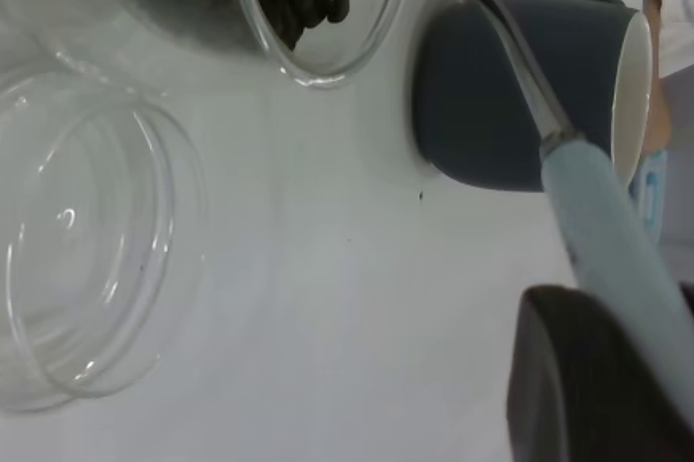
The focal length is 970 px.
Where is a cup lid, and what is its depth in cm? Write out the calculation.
Position in the image: (55, 255)
Endpoints: (2, 410), (102, 85)
Apparent size = sqrt((102 - 2)^2 + (410 - 85)^2) = 340 px
Actual size ≈ 8.9 cm
Depth = focal length * actual size / apparent size = 970 * 8.9 / 340 = 25.4 cm
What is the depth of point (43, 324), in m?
0.260
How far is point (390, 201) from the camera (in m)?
0.446
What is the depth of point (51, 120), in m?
0.255
